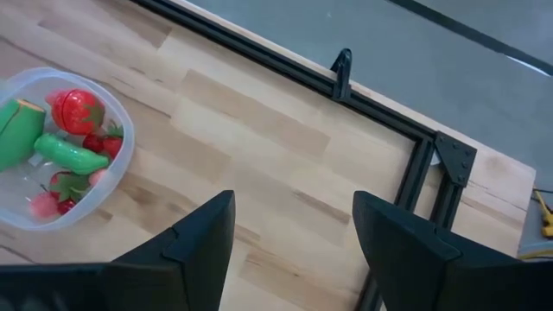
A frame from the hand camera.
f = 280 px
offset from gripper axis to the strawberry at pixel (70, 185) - Left: 25.2 centimetres, down: 9.2 centimetres
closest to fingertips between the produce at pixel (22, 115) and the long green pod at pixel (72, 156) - The long green pod
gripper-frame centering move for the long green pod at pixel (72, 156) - Left: 24.2 centimetres, down: 5.6 centimetres
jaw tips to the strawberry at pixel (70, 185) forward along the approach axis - 19.7 centimetres
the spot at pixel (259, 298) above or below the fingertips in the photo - Below
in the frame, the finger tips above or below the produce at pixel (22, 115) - Below
